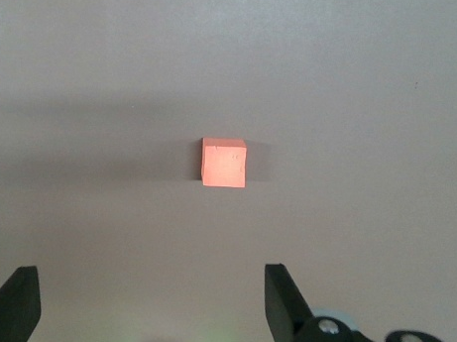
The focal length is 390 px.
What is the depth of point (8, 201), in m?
0.64
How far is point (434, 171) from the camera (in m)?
0.60
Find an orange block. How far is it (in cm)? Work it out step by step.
Location: (222, 154)
Opposite edges: (223, 186), (224, 139)
Span in the image = sqrt((224 - 223)^2 + (186 - 139)^2) = 47 px
Actual span: about 7.0 cm
Depth = focal length * actual span / span in the image = 390 * 7.0 / 47 = 58.1 cm
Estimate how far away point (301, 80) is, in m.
0.58
